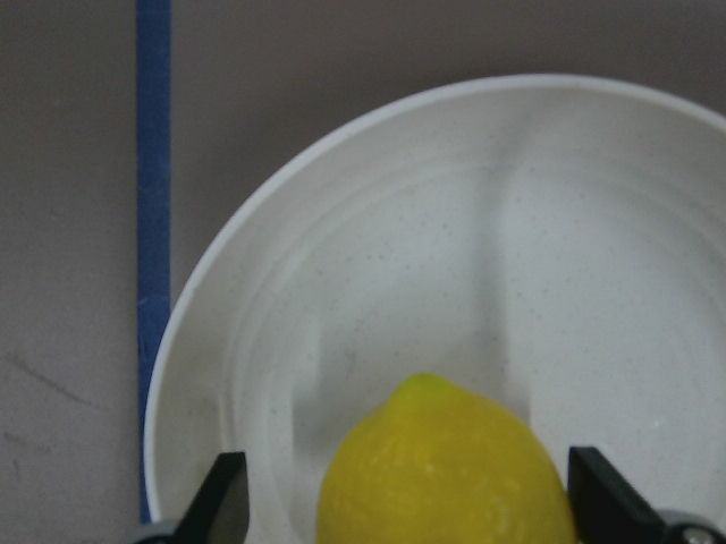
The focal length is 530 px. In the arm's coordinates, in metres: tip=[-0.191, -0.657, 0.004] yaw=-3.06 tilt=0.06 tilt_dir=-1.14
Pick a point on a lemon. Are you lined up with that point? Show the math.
Lemon: pixel (448, 469)
Spot straight below the gripper: (404, 460)
Error right in the image ~ 0.007 m
Error up in the image ~ 0.017 m
Image right, in the arm's axes = (cos(yaw), sin(yaw)) = (cos(-3.06), sin(-3.06)) = (-0.997, -0.082)
Image up, in the arm's axes = (-sin(yaw), cos(yaw)) = (0.082, -0.997)
Move = error right * image right + error up * image up = 0.007 * (-0.997, -0.082) + 0.017 * (0.082, -0.997) = (-0.006, -0.018) m
New position = tip + move = (-0.191, -0.657) + (-0.006, -0.018) = (-0.197, -0.675) m
Distance to move = sqrt((-0.006)**2 + (-0.018)**2) = 0.019 m
Lined up (within 0.02 m)? 0.019 < 0.02, so yes
